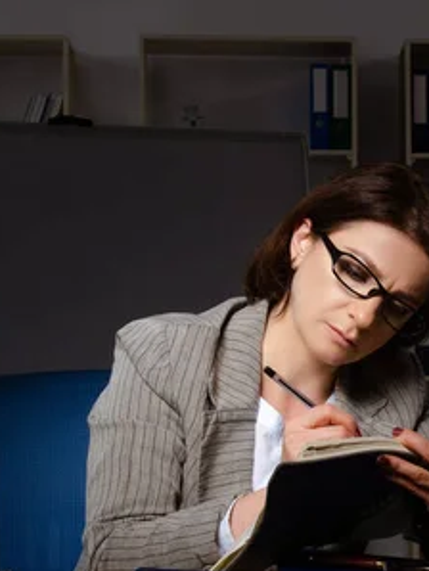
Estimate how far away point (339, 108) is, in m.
4.60
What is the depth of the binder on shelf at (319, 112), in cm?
459.0
